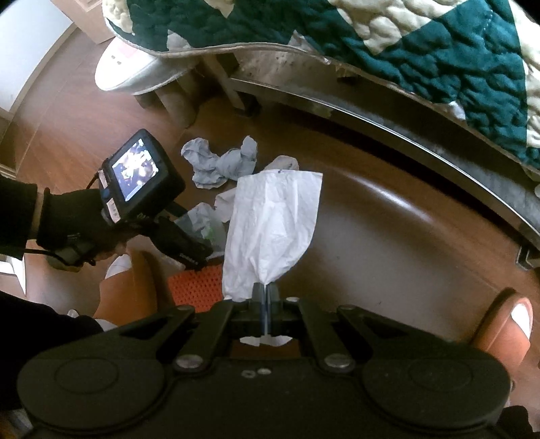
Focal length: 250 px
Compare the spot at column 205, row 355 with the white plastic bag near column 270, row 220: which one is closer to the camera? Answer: The spot at column 205, row 355
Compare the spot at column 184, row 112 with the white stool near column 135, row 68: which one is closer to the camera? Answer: The white stool near column 135, row 68
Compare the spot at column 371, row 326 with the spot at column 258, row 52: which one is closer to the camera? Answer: The spot at column 371, row 326
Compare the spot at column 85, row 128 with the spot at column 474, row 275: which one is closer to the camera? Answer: The spot at column 474, row 275
